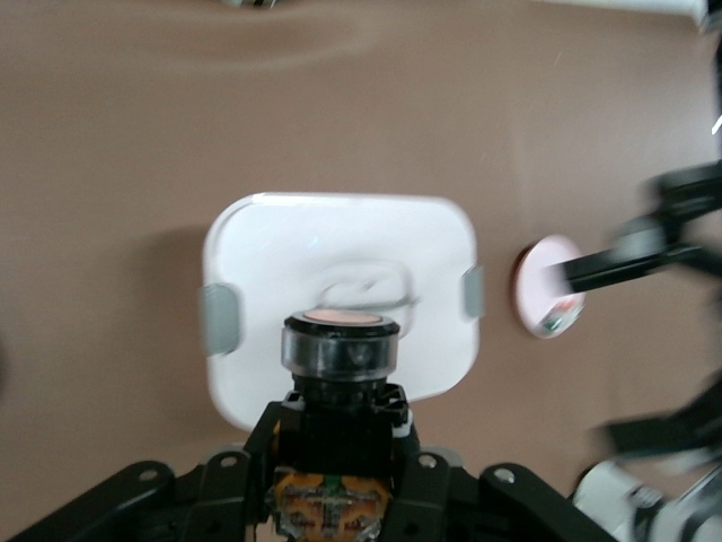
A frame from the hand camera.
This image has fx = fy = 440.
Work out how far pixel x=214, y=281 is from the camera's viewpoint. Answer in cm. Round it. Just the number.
41
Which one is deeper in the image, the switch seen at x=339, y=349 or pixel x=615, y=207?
pixel x=615, y=207
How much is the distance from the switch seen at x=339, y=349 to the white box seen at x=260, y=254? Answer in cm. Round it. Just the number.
32
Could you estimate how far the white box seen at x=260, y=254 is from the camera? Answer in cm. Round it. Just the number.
43
